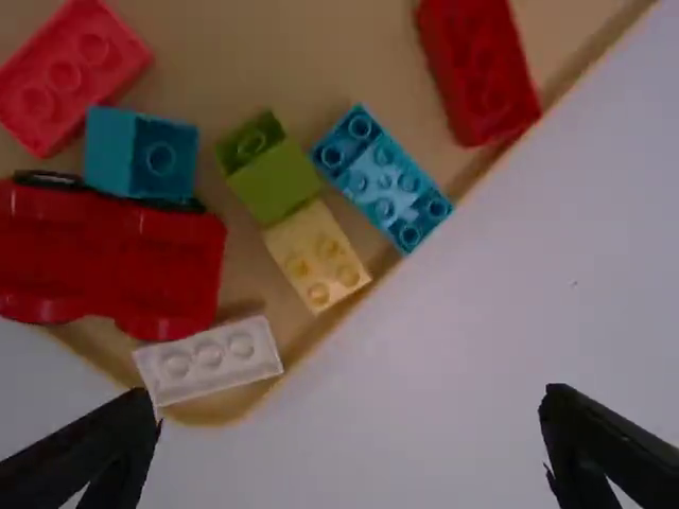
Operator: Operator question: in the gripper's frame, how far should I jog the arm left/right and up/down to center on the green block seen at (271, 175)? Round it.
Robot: Left by 3 centimetres, up by 3 centimetres
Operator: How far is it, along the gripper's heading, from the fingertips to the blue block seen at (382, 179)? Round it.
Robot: 10 centimetres
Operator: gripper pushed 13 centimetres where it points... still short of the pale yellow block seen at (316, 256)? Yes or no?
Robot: No
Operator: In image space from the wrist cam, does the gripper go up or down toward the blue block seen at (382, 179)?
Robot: Up
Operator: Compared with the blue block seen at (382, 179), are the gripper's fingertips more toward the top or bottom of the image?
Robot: Bottom
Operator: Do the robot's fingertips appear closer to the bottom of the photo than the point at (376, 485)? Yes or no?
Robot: No
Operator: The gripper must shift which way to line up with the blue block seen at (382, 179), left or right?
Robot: Right
